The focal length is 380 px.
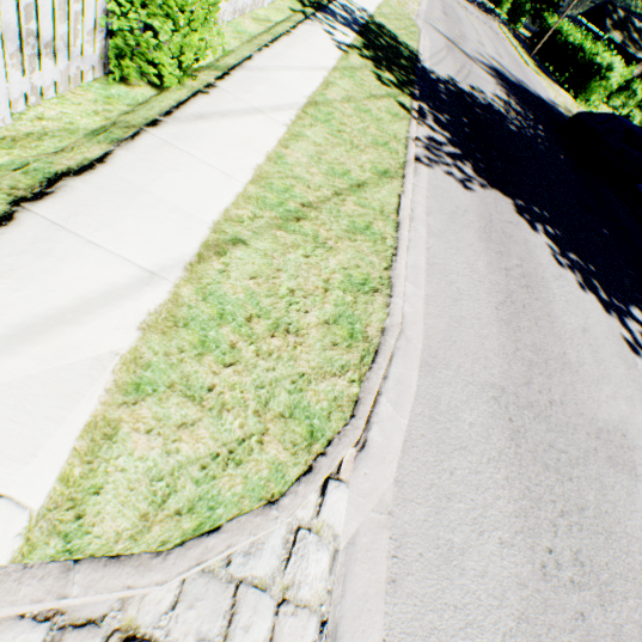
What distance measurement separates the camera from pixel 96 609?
6.12 ft

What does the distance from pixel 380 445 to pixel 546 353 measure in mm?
3290

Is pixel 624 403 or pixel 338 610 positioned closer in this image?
pixel 338 610

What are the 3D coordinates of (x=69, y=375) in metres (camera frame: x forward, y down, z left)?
(2.30, 0.33, 1.51)

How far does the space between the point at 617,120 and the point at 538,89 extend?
30.9ft

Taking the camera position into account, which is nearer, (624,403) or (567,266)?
(624,403)

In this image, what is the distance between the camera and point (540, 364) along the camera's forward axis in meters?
4.97

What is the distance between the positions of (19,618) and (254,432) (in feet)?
4.48

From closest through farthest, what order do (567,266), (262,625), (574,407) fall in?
(262,625) → (574,407) → (567,266)

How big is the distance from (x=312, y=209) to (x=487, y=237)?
11.7ft

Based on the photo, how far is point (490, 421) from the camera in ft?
12.8

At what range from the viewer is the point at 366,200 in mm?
5103

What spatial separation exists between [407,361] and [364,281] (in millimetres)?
946

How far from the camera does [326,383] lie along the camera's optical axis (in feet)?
10.3

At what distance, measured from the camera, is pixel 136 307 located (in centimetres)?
273

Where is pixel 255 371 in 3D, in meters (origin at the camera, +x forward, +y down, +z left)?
(2.89, 0.37, 0.50)

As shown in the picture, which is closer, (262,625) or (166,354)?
(262,625)

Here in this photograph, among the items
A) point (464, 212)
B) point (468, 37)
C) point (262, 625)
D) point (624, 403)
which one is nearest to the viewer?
point (262, 625)

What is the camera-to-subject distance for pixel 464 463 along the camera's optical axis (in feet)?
11.3

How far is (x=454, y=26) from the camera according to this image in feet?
70.1

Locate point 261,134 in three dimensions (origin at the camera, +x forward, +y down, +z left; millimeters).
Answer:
(4850, -2451, 786)

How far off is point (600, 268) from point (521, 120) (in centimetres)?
867

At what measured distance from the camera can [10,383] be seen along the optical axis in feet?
7.02
